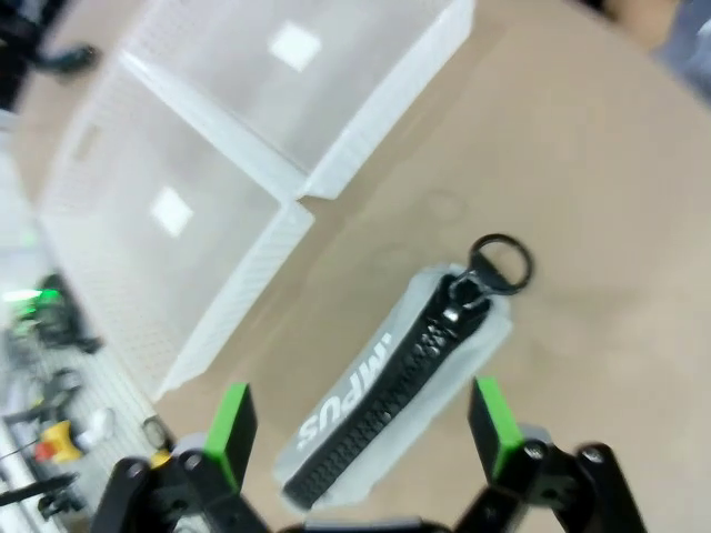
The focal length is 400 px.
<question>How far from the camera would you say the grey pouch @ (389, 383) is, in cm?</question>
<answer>approximately 22.5 cm</answer>
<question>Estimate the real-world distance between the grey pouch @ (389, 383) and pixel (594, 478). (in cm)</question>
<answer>approximately 15.4 cm</answer>
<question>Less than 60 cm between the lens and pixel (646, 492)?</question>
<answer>yes</answer>
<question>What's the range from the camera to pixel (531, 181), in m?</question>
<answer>approximately 0.283 m</answer>
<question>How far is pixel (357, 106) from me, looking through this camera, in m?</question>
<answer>approximately 0.324 m</answer>
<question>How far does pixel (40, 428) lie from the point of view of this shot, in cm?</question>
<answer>approximately 66.2 cm</answer>
